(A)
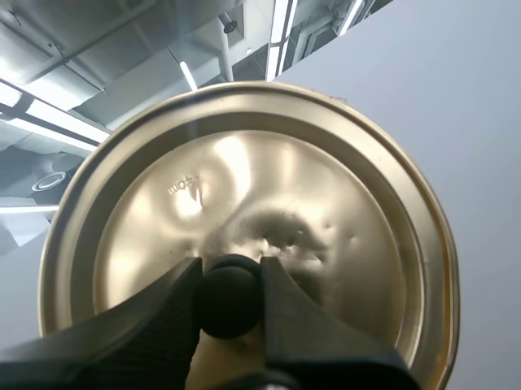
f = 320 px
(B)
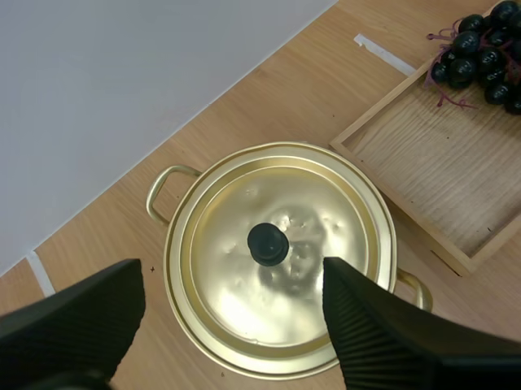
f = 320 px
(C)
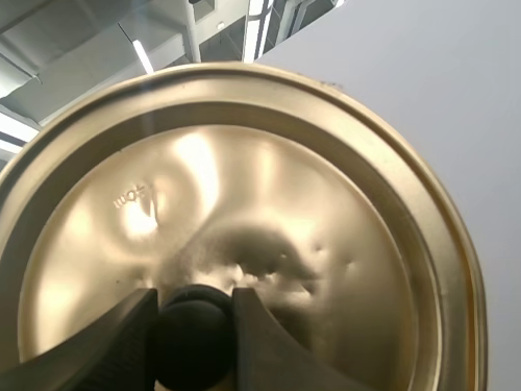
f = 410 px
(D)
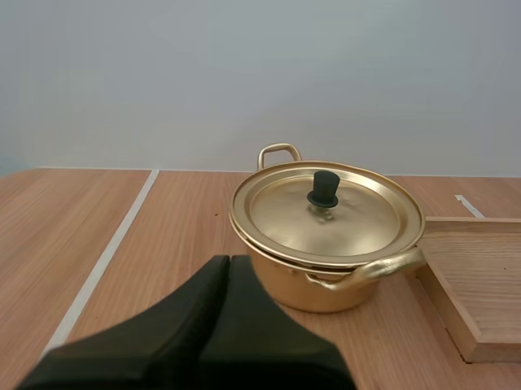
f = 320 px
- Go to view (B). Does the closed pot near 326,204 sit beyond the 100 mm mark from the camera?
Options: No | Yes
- Yes
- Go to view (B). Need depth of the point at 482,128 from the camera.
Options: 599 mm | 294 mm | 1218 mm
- 294 mm
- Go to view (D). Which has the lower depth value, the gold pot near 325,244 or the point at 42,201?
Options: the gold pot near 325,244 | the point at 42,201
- the gold pot near 325,244
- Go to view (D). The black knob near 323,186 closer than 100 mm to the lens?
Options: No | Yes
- No
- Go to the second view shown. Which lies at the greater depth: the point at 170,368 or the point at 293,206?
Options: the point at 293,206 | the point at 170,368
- the point at 170,368
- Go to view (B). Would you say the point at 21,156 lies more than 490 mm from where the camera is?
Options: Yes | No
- No
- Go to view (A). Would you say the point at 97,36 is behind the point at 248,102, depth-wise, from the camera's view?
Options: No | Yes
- Yes
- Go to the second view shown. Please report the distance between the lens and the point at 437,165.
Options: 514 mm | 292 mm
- 292 mm
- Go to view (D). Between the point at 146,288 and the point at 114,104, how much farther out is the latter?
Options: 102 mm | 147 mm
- 147 mm
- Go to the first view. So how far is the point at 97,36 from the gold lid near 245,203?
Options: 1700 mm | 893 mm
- 1700 mm
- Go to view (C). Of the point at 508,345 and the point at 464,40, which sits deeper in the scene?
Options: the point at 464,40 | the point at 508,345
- the point at 464,40
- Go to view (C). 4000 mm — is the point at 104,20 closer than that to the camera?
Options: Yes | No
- Yes
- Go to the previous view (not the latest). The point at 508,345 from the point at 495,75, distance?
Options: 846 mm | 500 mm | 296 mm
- 296 mm
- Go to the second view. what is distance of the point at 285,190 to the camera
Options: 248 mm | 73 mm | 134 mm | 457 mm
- 248 mm
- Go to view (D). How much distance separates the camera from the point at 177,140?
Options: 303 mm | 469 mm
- 469 mm
